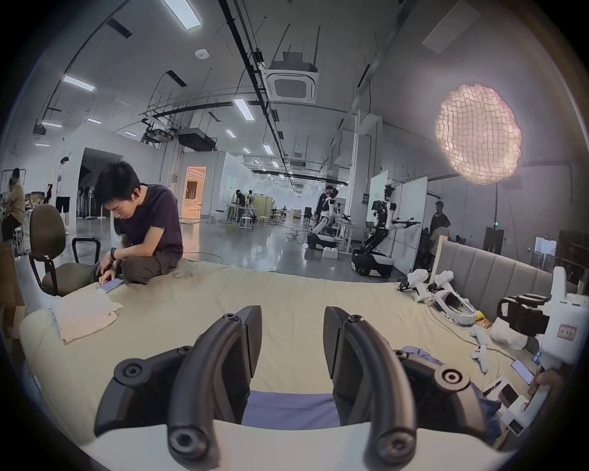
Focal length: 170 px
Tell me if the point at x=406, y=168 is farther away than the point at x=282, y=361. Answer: yep
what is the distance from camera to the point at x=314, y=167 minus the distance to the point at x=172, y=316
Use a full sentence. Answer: Seen from the camera, the point at x=314, y=167 lies further off than the point at x=172, y=316 by about 6.95 m.
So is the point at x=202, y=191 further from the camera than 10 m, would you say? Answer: nope
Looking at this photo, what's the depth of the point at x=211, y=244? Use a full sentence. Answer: The point at x=211, y=244 sits 3.30 m from the camera.
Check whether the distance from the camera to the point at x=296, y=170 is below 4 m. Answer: nope
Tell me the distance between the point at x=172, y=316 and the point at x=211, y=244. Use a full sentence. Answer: The straight-line distance between the point at x=172, y=316 and the point at x=211, y=244 is 3.14 m.
